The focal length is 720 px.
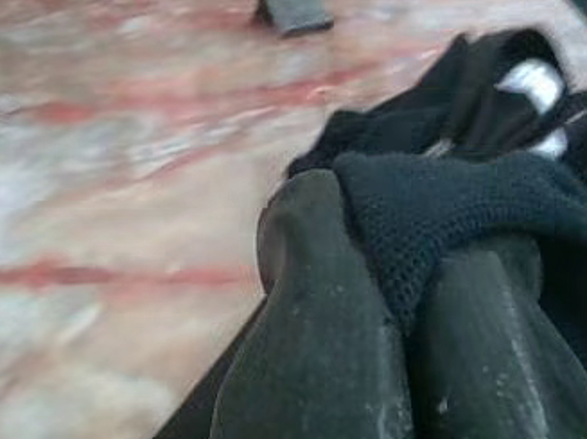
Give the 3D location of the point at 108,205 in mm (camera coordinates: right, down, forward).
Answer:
(-103, -8, 414)

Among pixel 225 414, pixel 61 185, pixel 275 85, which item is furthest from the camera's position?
pixel 275 85

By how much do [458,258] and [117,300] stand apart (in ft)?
0.908

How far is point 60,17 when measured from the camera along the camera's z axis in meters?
0.830

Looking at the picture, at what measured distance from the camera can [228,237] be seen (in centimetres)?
37.3

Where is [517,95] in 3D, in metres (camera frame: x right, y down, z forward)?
(0.100, -0.055, 0.316)

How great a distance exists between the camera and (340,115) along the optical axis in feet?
1.276

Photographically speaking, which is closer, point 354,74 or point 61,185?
point 61,185

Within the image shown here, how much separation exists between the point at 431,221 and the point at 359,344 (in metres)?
0.019

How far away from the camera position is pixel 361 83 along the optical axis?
56.2 centimetres

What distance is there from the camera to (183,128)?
0.506 m

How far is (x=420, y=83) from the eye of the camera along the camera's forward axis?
344mm

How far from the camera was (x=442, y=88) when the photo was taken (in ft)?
1.096

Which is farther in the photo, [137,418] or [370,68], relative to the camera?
[370,68]

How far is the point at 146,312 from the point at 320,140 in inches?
4.89

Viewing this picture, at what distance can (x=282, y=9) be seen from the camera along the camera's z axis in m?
0.703

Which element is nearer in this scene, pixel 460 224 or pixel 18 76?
pixel 460 224

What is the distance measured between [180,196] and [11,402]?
0.536ft

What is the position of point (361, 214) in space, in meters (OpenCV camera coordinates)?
(0.008, -0.001, 0.080)

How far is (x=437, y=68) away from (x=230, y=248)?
13.3 centimetres

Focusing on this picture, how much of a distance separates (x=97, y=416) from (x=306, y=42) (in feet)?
1.575

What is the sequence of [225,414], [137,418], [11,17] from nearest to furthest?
[225,414] → [137,418] → [11,17]

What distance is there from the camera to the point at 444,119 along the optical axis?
314 mm
